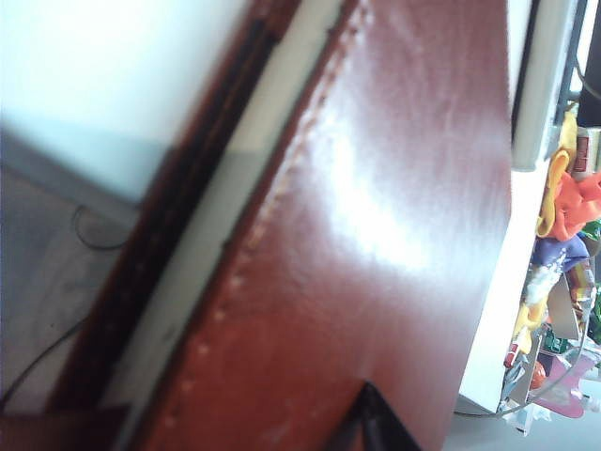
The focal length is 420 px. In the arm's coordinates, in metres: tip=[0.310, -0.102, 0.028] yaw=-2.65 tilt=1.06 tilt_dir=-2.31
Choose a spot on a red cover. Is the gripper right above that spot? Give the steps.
Red cover: at (377, 216)
Spot straight below the gripper: (266, 397)
Gap right in the image ≈ 0.007 m
Gap up in the image ≈ 0.041 m
Image right, in the arm's axes = (cos(yaw), sin(yaw)) = (cos(-2.65), sin(-2.65)) = (-0.882, -0.472)
Image up, in the arm's axes = (-sin(yaw), cos(yaw)) = (0.472, -0.882)
Move = gap right * image right + gap up * image up = 0.007 * (-0.882, -0.472) + 0.041 * (0.472, -0.882) = (0.013, -0.039) m
Target = tip + move = (0.310, -0.102) + (0.013, -0.039) = (0.323, -0.141) m
Length of the move = sqrt(0.013^2 + (-0.039)^2) = 0.041 m
Lined up (within 0.02 m)? 0.041 >= 0.02, so no
